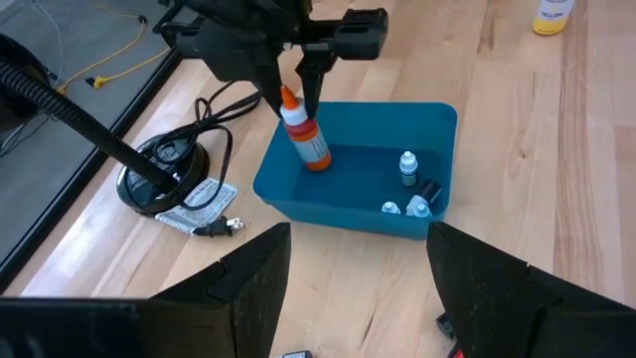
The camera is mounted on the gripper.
Moving straight along its axis, the tool tip reaches the level of the red-capped food coloring bottle @ (305, 139) after 24.6 centimeters.
Centering the tool tip on the red-capped food coloring bottle @ (305, 139) calls for a sideways translation of 2.8 centimeters left.
